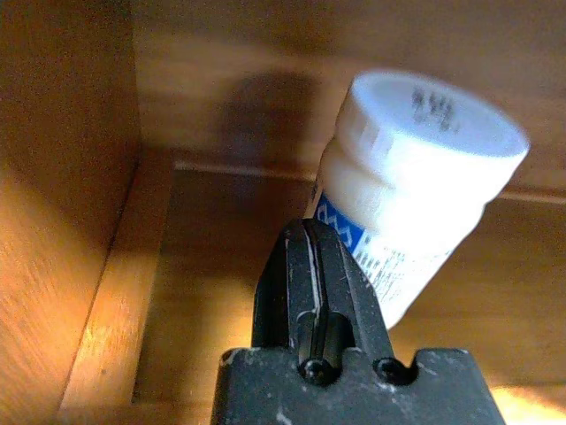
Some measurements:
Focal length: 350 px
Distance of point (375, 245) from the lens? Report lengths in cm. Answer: From the lens, point (375, 245) is about 11.7 centimeters away.
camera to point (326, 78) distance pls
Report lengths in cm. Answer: The distance between the lens and point (326, 78) is 19.8 centimeters.
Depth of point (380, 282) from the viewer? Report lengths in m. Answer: In this image, the depth of point (380, 282) is roughly 0.126 meters.
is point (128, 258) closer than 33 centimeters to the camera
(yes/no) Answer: yes
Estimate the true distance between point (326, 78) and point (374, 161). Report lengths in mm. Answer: Point (326, 78) and point (374, 161) sit about 114 millimeters from each other.
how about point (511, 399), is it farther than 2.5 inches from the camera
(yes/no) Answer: yes
